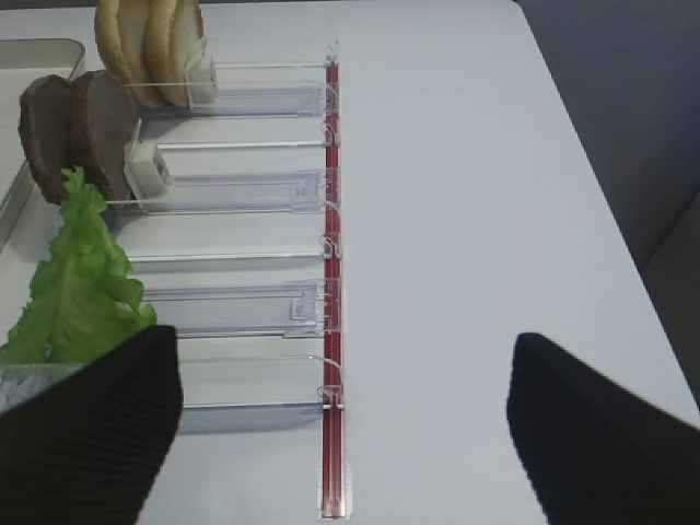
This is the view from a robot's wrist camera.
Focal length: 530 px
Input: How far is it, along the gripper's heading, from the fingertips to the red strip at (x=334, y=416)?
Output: 13.3 centimeters
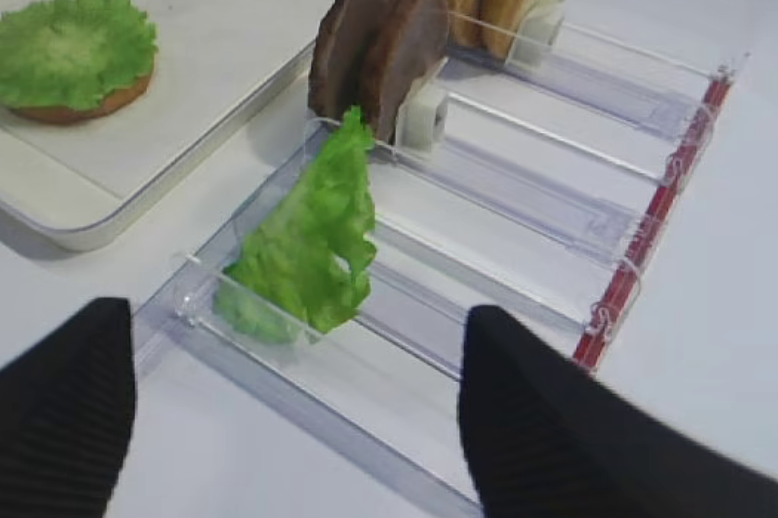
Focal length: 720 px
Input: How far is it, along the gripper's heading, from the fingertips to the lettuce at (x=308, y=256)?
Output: 16.8 centimeters
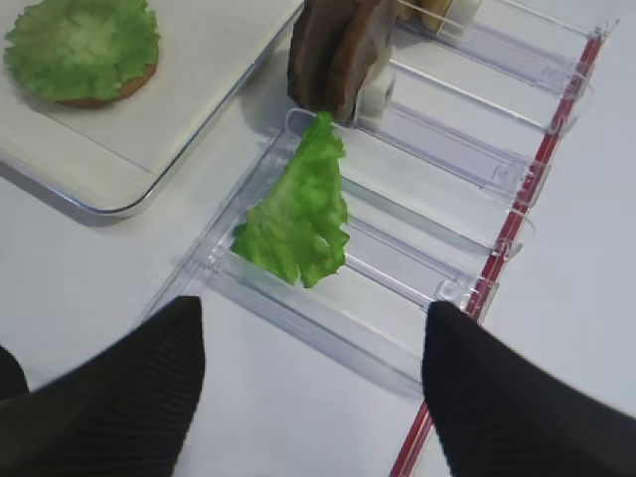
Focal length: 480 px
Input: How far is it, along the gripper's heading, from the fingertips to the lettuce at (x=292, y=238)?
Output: 15.6 centimeters
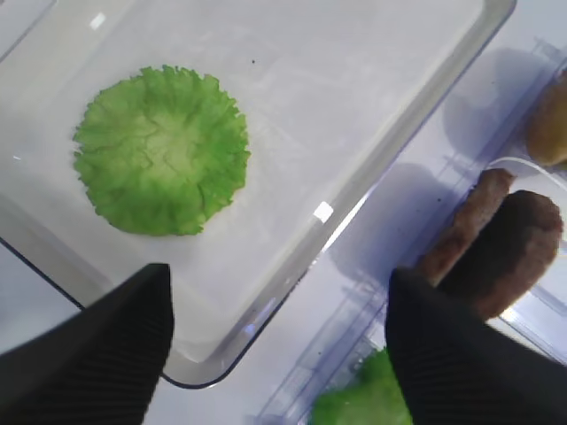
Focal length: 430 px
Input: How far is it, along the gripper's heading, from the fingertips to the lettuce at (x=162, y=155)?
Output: 17.7 centimeters
